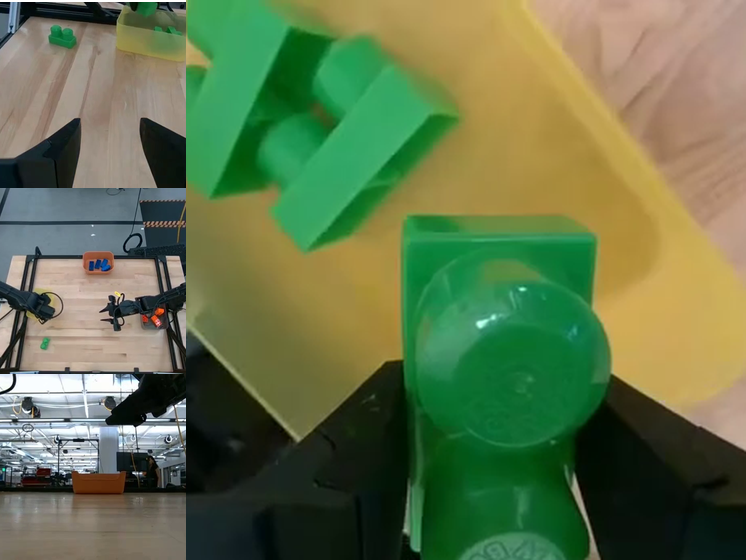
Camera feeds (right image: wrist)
Determine the vertical component, in the gripper camera image, of the green block seen at x=499, y=346's offset from the gripper's pointing line. In mm, please. Format: JSON Count down as positive. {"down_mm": -25}
